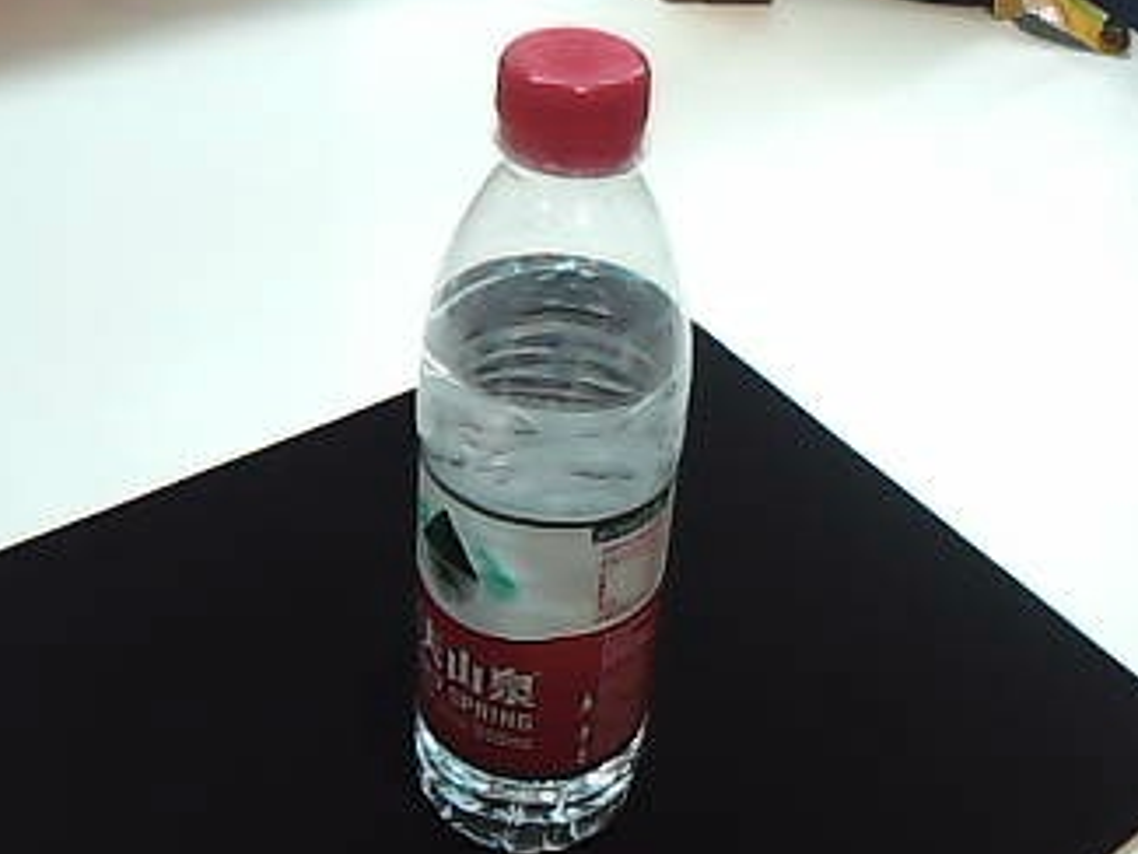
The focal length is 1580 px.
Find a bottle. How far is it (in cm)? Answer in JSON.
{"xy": [558, 348], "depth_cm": 34.5}
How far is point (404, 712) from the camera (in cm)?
47.0
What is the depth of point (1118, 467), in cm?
60.6
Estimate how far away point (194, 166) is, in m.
0.683
